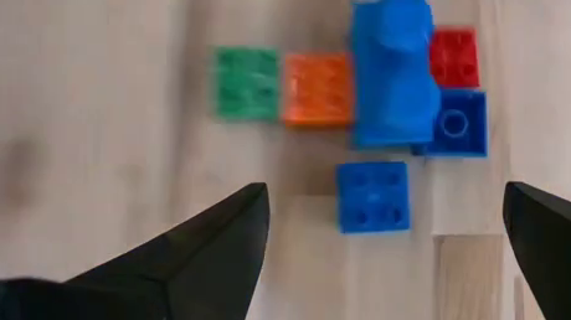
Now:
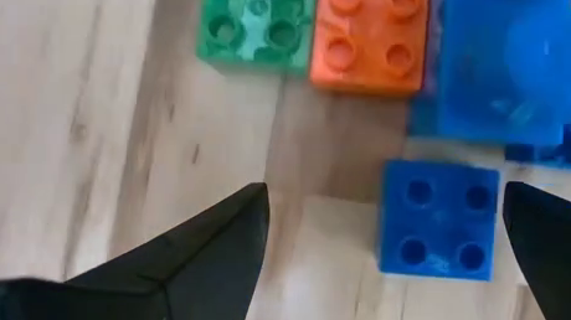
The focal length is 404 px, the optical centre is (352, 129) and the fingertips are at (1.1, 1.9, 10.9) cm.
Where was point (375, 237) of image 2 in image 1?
[337, 213]
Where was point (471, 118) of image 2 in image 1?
[379, 133]
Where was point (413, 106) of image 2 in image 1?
[350, 130]
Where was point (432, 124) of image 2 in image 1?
[359, 139]
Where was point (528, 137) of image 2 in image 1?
[408, 138]
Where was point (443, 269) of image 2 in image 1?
[380, 226]
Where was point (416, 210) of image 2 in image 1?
[358, 192]
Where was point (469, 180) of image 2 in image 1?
[387, 169]
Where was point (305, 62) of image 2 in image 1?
[281, 111]
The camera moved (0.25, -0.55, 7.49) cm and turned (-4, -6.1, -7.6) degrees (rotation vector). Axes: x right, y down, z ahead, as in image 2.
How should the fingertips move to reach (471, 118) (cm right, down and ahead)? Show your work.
Same point in image 1: (379, 133)
Lens distortion: small
Without the rotation = (379, 133) rotated by (4, 6.1, 7.6) degrees = (424, 111)
Shift in x = 424 - 471 = -47 px
Pixels from centre = 424 - 352 = 72 px
Depth = (focal length * move right - pixels from centre * move ahead) / shift = (404 * 0.25 - 72 * 7.49) / (-47) = (101 - 539.28) / (-47) = -438.28 / (-47) = 9.3 cm
Right of the camera = (x - centre x) * depth / focal length = (471 - 352) * 9.3 / 404 = 2.7 cm
Down from the camera = (y - centre y) * depth / focal length = (118 - 129) * 9.3 / 404 = -0.3 cm
From the fingertips = (right, down, depth) - fingertips = (2.7, -0.3, 9.3) - (1.1, 1.9, 10.9) = (1.6, -2.2, -1.6) cm
Between the fingers? no
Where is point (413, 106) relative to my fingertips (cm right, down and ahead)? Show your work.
Same point in image 1: (350, 130)
Lens distortion: small
Without the rotation = (350, 130) rotated by (4, 6.1, 7.6) degrees = (395, 104)
Shift in x = 395 - 413 = -18 px
Pixels from centre = 395 - 352 = 43 px
Depth = (focal length * move right - pixels from centre * move ahead) / shift = (404 * 0.25 - 43 * 7.49) / (-18) = (101 - 322.07) / (-18) = -221.07 / (-18) = 12.3 cm
Right of the camera = (x - centre x) * depth / focal length = (413 - 352) * 12.3 / 404 = 1.9 cm
Down from the camera = (y - centre y) * depth / focal length = (106 - 129) * 12.3 / 404 = -0.7 cm
From the fingertips = (right, down, depth) - fingertips = (1.9, -0.7, 12.3) - (1.1, 1.9, 10.9) = (0.8, -2.6, 1.4) cm
Between the fingers? no
